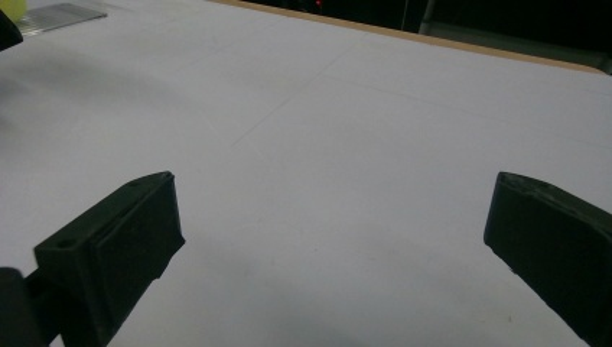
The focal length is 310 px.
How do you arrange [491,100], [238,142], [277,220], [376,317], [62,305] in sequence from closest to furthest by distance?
[62,305], [376,317], [277,220], [238,142], [491,100]

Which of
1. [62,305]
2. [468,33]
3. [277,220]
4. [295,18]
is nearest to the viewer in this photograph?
[62,305]

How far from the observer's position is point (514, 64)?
34.3 cm

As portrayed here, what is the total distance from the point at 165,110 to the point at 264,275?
16.7 cm

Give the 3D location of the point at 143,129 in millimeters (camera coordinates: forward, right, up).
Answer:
(225, -116, 31)

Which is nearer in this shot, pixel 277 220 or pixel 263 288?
pixel 263 288

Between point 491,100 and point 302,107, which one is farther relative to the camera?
point 491,100

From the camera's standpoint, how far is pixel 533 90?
0.976 feet

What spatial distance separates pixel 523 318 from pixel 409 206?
72 mm

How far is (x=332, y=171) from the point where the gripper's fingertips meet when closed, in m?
0.088

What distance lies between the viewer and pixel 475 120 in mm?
252

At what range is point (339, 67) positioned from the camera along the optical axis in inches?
12.53

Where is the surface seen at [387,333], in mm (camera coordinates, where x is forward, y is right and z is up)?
(127, 33, -65)

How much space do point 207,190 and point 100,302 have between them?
0.125 metres

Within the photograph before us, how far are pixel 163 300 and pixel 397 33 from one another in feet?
1.375

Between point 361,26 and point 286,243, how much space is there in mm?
374

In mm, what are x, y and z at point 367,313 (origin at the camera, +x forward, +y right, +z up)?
(133, 26, -59)

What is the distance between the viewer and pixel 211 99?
0.261 metres

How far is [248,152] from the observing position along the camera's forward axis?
0.689 ft

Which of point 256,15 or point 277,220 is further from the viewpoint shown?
point 256,15

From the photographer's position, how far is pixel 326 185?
0.190 meters

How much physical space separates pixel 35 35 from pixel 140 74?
0.174 m

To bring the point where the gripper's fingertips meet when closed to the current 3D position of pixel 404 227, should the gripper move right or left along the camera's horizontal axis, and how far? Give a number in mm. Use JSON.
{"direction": "right", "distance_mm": 45}

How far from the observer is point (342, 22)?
44.0 centimetres

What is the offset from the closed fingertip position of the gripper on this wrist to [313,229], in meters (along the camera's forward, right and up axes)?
(0.053, -0.004, -0.023)

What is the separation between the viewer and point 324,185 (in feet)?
0.622

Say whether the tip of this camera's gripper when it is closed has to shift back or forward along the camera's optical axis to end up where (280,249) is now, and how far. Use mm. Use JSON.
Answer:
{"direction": "forward", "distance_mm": 42}
